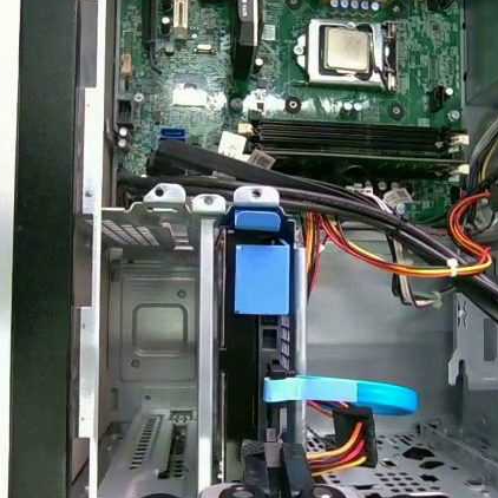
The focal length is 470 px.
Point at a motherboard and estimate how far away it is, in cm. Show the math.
Pixel: (338, 83)
Edges: (116, 105), (460, 105)
Size in pixels = 460 - 116 = 344 px
Real size: about 24.3 cm
Depth = focal length * real size / size in pixels = 470 * 24.3 / 344 = 33.2 cm
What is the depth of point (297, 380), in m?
0.168
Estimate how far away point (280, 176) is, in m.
0.250
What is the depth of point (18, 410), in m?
0.149
